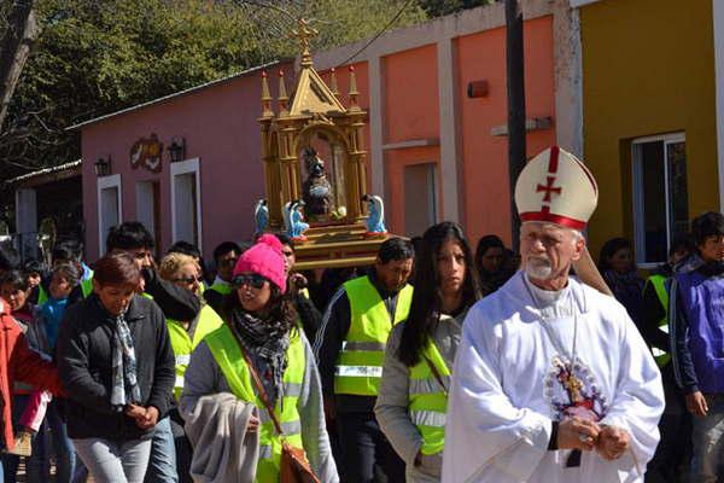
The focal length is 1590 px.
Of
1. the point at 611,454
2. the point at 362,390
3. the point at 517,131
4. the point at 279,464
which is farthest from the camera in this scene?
the point at 517,131

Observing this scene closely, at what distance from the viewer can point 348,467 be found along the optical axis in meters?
8.67

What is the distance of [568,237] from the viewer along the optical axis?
5.54m

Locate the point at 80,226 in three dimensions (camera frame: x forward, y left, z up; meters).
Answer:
(29.11, 5.15, 0.28)

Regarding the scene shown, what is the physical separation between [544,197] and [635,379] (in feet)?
2.32

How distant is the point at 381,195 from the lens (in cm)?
1941

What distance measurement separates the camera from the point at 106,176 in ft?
91.4

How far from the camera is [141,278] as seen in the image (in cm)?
844

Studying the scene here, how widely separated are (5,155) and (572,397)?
2935 cm

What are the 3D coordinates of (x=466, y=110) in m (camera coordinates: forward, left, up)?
(17.88, -1.17, 1.47)

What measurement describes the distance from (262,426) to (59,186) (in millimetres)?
27489

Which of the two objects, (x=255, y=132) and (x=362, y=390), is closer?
(x=362, y=390)

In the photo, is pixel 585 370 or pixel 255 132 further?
pixel 255 132

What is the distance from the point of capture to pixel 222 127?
912 inches

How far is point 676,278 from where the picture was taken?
10.0 m

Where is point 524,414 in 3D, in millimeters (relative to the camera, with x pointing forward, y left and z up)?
(5285, -539, -575)

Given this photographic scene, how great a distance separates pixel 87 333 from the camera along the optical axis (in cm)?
812

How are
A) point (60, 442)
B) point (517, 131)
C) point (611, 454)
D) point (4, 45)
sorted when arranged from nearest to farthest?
point (611, 454) < point (60, 442) < point (517, 131) < point (4, 45)

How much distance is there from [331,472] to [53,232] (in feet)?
71.5

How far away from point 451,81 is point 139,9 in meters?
7.32

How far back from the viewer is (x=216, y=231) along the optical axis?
923 inches

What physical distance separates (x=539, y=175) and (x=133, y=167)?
21.3m

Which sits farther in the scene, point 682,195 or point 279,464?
point 682,195
